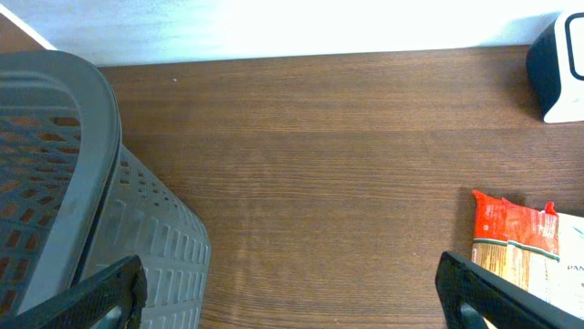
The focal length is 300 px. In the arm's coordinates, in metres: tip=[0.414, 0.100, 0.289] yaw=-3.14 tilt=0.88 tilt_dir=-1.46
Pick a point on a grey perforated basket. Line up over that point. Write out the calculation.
Grey perforated basket: at (92, 211)
Spot straight below the gripper: (323, 289)
Error right in the picture ≈ -0.100 m
Error up in the picture ≈ 0.029 m
Picture right, in the arm's axes = (cos(yaw), sin(yaw)) = (cos(-3.14), sin(-3.14)) = (-1.000, -0.002)
Picture up, in the arm's axes = (-sin(yaw), cos(yaw)) = (0.002, -1.000)
Move = error right × picture right + error up × picture up = -0.100 × (-1.000, -0.002) + 0.029 × (0.002, -1.000) = (0.100, -0.029) m
Target = tip + move = (0.414, 0.100) + (0.100, -0.029) = (0.514, 0.071) m
Length of the move = √(0.100² + (-0.029)²) = 0.104 m
Lined up already (within 0.02 m)? 0.104 ≥ 0.02, so no
